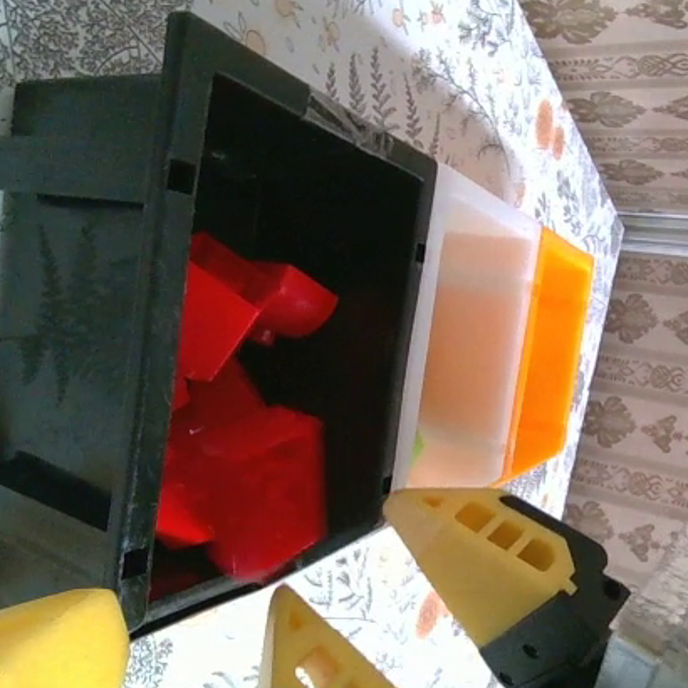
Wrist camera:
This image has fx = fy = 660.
(1) How far in front of the end effector tip, along its axis, is the white bin at pixel <479, 339> (centimeters)?
Solution: 24.9 centimeters
(2) gripper has to go right for the white bin at pixel <479, 339>? (Y/N)
Solution: Y
(3) Find the distance between the black bin at pixel <69, 339> and the camera. (Unit: centimeters)
Solution: 16.7 centimeters
(4) Please say if the black bin at pixel <69, 339> is on the left or right of the tool.
Solution: Left
(5) Compute the up-down displacement of the black bin at pixel <69, 339> from the gripper's pointing axis in the gripper's own frame. (Unit: centimeters)
Solution: Up by 0.7 centimeters
